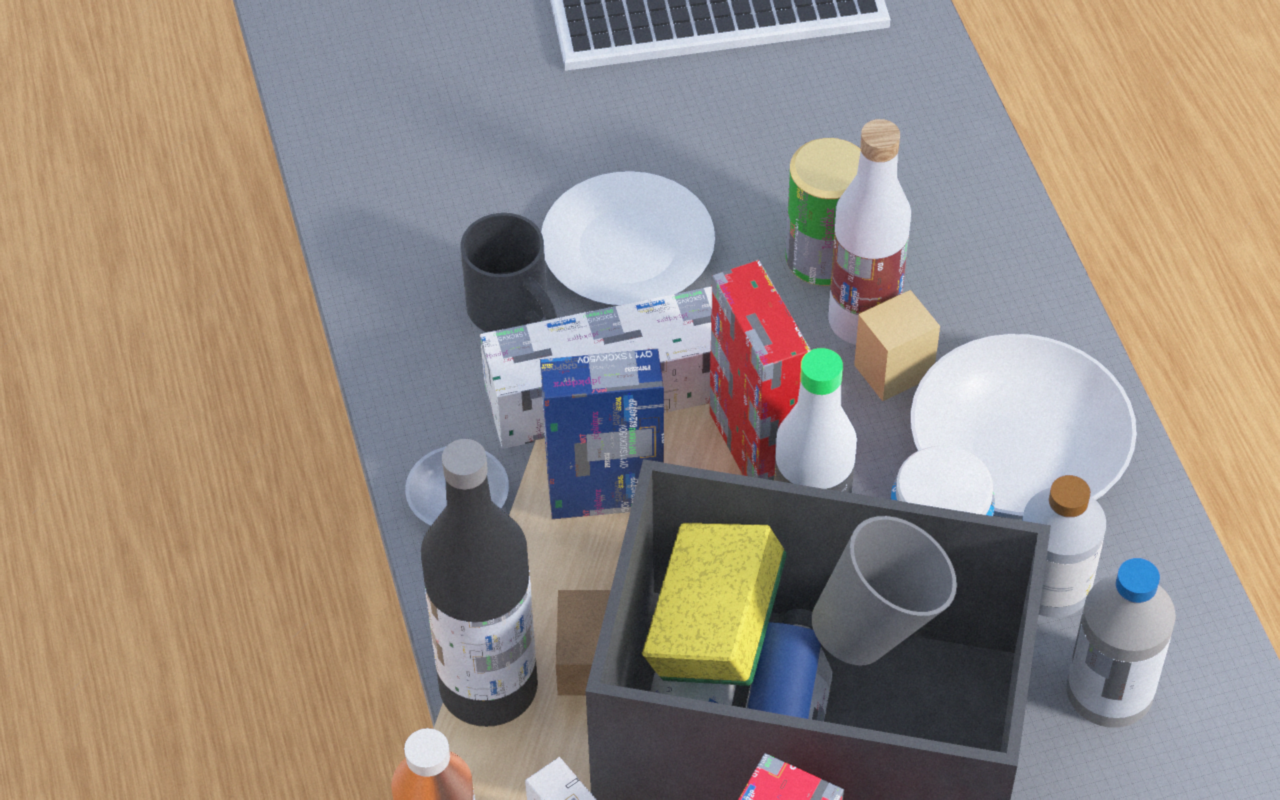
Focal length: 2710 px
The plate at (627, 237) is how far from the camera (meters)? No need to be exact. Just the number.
2.3
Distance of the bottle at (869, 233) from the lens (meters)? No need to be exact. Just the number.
2.2
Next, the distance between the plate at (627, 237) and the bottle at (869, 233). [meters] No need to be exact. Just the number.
0.3
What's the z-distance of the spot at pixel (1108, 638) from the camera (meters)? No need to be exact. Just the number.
2.0
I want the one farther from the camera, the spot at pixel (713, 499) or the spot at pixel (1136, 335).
spot at pixel (1136, 335)
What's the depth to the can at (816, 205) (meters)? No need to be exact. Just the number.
2.2
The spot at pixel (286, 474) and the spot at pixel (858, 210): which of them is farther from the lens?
spot at pixel (286, 474)
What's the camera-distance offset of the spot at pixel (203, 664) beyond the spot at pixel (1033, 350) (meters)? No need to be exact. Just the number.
0.7
